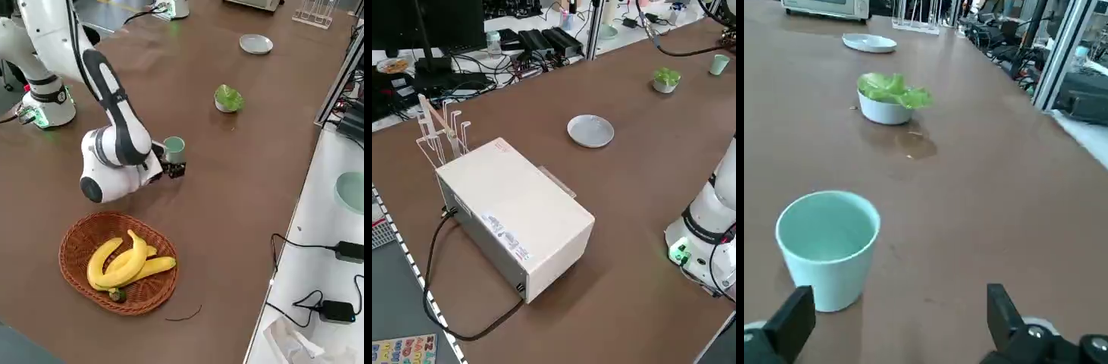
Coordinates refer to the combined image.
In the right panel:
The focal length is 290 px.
offset from gripper axis to the smaller grey dish seen at [886, 113] (cm; count left and down as positive)	[5.3, -13.6]
left or right from the gripper to the cup seen at [827, 247]	left
remaining stroke from fingertips to the cup seen at [827, 247] (cm)	11.9
